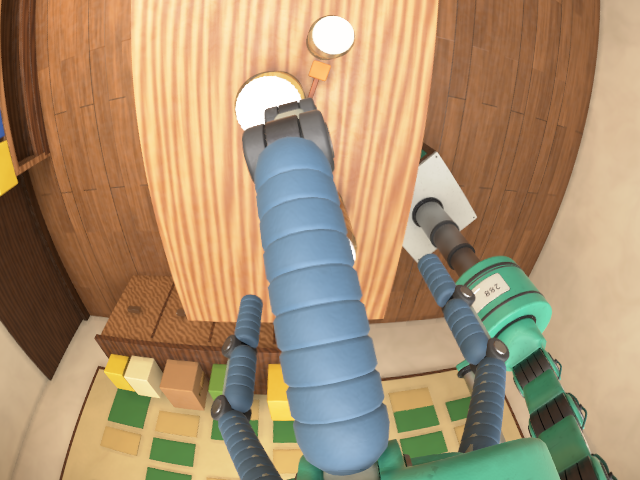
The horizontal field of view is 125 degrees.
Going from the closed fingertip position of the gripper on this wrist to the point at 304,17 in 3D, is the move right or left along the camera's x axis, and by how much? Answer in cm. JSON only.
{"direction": "left", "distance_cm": 4.8}

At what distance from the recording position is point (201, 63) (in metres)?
0.70

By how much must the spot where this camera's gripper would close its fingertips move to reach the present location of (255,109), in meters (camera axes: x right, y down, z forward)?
(-0.137, -0.267, 0.377)

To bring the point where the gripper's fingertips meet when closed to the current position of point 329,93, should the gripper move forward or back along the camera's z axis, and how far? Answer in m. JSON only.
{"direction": "forward", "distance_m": 0.619}

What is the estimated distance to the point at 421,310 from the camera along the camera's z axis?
252.4 centimetres

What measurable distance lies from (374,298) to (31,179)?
2.65 metres

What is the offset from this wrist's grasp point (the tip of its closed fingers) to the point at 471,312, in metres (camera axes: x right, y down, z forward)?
(0.077, 0.040, -0.034)

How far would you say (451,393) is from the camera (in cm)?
189.0

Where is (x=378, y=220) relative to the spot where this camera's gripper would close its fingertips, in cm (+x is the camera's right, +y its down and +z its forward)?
(20.7, -7.0, 87.3)

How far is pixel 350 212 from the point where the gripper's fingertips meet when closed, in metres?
0.86

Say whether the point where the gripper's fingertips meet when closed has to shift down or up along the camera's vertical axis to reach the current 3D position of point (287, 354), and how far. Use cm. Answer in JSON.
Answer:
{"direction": "down", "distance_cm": 1.8}

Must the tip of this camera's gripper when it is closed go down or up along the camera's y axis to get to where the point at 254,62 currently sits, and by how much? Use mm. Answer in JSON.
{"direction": "up", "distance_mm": 510}

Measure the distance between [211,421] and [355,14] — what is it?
7.530 feet

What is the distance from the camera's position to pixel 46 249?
1761mm

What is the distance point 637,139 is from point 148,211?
11.561 ft

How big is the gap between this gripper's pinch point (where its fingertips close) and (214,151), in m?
0.81

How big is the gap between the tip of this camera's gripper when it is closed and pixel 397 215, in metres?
0.92

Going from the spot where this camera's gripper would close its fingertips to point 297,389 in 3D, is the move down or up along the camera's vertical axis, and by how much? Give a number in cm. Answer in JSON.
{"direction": "down", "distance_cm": 2.3}

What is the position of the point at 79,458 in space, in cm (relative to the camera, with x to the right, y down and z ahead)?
(-168.6, 153.2, 114.2)

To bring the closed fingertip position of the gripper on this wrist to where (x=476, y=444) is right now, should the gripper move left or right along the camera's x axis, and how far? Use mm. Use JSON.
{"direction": "right", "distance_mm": 51}
